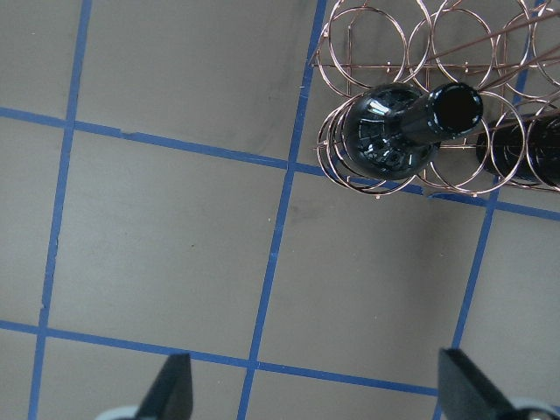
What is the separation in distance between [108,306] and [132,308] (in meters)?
0.03

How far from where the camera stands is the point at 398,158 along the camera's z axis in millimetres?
285

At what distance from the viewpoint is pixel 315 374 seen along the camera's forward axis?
1.592 ft

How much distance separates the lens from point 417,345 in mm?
486

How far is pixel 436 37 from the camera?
44.1 cm

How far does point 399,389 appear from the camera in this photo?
493 millimetres

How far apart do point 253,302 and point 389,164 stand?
0.837 ft

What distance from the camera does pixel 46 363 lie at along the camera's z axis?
46.8 cm

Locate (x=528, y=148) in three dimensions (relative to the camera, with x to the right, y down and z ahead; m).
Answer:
(0.209, -0.051, 0.347)

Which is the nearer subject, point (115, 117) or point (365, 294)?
point (115, 117)

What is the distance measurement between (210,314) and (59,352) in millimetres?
180

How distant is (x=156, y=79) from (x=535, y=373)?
568 millimetres

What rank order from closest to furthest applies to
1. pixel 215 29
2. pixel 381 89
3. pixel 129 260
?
pixel 381 89 < pixel 215 29 < pixel 129 260

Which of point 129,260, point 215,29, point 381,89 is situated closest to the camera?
point 381,89

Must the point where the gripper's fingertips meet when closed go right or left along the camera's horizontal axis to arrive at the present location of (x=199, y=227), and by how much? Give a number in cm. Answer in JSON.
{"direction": "left", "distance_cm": 10.8}

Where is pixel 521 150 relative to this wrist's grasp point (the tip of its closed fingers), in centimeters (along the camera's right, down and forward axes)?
(19.5, -11.0, 19.0)

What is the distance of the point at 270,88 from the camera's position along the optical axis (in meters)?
0.44

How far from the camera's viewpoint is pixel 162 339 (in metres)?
0.47

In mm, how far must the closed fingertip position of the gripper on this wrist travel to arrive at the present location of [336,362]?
352

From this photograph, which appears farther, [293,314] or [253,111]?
[293,314]

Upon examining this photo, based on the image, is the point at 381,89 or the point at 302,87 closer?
the point at 381,89

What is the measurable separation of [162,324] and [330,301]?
0.20 m

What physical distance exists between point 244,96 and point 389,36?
171 mm

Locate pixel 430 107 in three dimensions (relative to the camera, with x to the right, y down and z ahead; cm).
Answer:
(7.2, -5.0, 20.1)

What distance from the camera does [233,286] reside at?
467 millimetres

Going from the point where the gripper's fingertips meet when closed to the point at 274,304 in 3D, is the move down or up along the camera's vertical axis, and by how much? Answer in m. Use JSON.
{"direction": "down", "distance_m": 0.053}

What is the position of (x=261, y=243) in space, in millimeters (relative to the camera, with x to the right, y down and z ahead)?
(-27, 42, 462)
